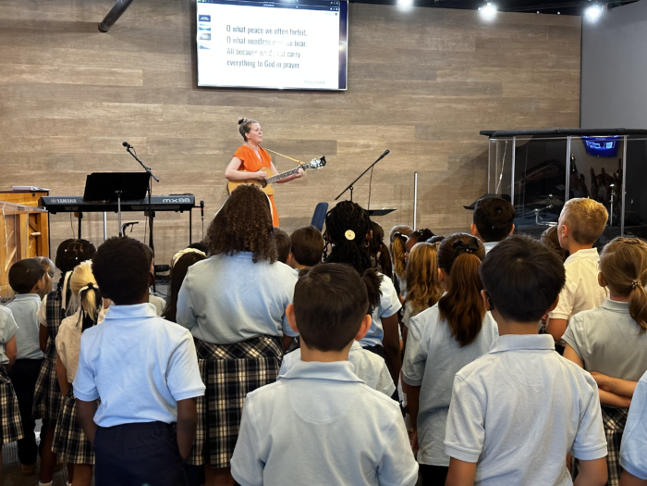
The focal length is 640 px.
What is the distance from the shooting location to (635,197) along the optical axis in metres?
7.49

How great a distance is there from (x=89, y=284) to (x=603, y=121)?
8461mm

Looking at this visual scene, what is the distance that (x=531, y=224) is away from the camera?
7777 millimetres

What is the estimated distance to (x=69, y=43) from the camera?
24.7ft

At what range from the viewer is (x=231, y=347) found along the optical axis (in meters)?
2.16

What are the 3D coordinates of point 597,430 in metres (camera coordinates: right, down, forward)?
(0.60, 0.41, 1.40)

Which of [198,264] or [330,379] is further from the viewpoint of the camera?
[198,264]

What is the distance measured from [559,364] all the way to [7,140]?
753 cm

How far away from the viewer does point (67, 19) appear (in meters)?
7.50

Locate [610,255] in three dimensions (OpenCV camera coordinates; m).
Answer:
(0.89, 0.04, 1.98)

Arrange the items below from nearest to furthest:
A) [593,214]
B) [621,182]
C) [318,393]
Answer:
[318,393], [593,214], [621,182]

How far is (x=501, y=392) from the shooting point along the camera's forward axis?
135 centimetres

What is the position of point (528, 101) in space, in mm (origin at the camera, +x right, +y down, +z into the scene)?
(2918, -2015, 9133)

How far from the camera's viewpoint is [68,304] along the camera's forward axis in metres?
2.52

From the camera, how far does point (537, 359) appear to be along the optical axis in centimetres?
138

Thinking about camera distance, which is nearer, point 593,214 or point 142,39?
point 593,214

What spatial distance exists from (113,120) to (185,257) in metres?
5.73

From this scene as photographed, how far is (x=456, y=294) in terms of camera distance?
6.56ft

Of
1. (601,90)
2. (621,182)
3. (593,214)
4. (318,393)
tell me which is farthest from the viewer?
(601,90)

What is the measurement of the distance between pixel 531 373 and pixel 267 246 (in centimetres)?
108

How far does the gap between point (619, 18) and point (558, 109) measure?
1.39 meters

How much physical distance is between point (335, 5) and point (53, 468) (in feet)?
22.7

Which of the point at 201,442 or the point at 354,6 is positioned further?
the point at 354,6
